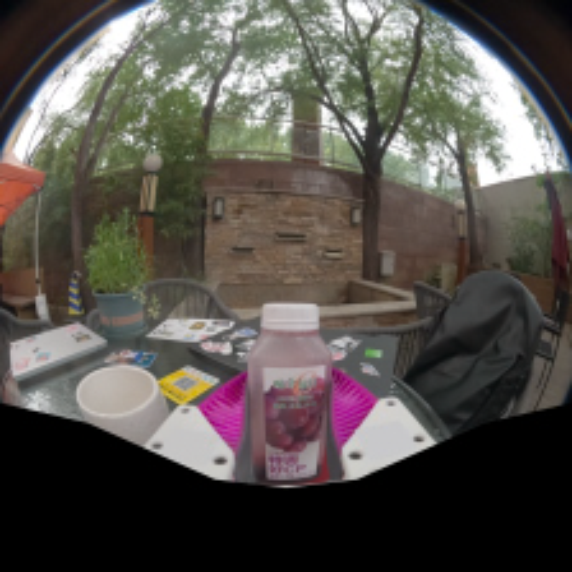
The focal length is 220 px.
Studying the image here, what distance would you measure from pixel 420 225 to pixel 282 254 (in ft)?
8.49

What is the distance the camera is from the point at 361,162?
326.7 centimetres

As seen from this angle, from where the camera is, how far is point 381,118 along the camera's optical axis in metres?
2.93

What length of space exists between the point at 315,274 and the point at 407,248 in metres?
1.72

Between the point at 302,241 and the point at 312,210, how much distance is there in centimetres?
51.4

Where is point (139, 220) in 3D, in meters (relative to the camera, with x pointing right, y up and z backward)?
(-1.762, 0.759, -2.139)

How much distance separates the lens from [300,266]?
3.38m

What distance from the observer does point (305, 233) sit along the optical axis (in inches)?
131.42

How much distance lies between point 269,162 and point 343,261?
1.97m

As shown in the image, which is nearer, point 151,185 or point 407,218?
point 151,185

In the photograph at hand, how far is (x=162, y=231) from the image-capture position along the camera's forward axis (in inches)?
96.70

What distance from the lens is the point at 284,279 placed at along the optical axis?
3.37 meters

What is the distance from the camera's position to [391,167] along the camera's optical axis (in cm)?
323.9

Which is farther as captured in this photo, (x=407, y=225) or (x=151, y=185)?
(x=407, y=225)

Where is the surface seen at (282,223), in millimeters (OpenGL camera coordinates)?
(-79, 917, -3254)

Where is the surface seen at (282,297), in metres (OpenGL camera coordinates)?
(-0.080, -0.193, -3.385)

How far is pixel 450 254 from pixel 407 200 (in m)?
1.53

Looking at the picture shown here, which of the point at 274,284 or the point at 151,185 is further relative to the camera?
the point at 274,284

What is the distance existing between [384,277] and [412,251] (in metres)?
0.78

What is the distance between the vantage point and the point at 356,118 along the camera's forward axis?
296.6cm

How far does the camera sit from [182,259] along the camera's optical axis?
281.1 cm
